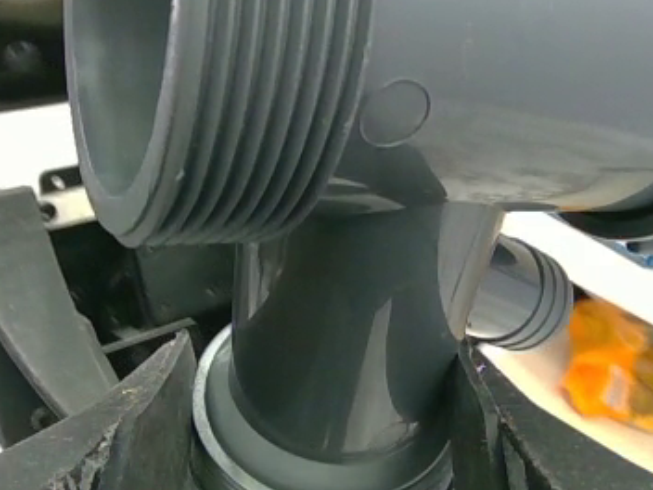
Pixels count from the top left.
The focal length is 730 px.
[request] Compute the norm of the vector from the surface at (266,468) to the surface at (93,487). [cm]
[reply] 4.2
[request] I'd like the distance from the camera to the surface at (219,353). [cm]
[reply] 14.7
[request] Checking: how far is the surface at (93,487) from my camera right now? [cm]
[reply] 8.8
[request] Out of the surface at (507,97) and the surface at (266,468), which is closer in?
[reply] surface at (507,97)
[request] Need depth of the surface at (271,232) from the camera. [cm]
[reply] 9.3
[request] What is the distance between the camera and the surface at (639,283)? [cm]
[reply] 48.4
